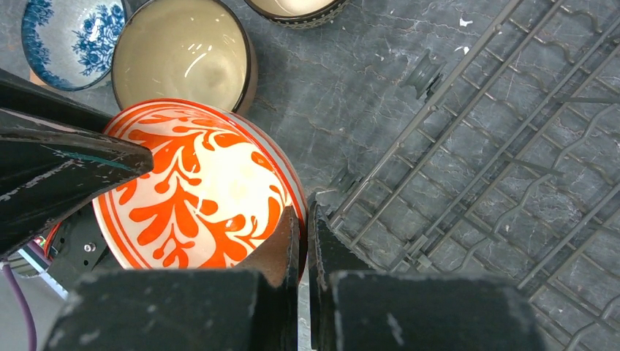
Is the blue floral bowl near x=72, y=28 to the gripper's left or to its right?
Left

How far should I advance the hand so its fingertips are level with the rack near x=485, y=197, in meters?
0.08 m

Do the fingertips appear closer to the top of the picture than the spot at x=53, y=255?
Yes

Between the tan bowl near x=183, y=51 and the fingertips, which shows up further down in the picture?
The fingertips

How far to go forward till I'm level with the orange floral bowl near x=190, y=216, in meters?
0.02 m

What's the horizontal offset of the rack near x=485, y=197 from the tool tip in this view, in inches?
Right: 6 in

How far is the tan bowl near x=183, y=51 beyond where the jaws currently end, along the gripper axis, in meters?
0.20 m

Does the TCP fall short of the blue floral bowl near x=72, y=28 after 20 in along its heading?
No

